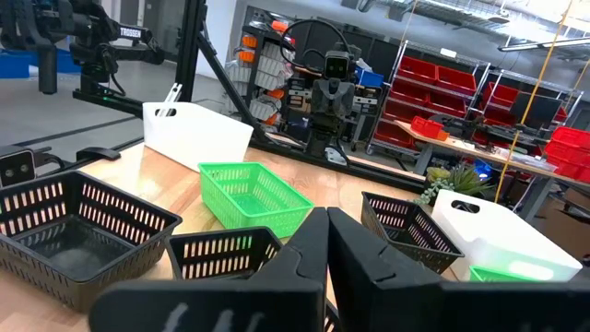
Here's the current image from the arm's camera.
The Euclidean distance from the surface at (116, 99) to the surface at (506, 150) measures 9.9 feet.
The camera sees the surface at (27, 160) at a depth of 1.2 feet.
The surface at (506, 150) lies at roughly 8.7 feet from the camera.
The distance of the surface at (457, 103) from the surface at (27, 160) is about 13.8 feet.
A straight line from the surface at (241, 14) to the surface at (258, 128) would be 12.3 feet long.
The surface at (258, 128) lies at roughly 2.4 feet from the camera.
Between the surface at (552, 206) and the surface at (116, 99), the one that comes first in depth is the surface at (116, 99).
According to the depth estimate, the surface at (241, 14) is 12.7 feet from the camera.
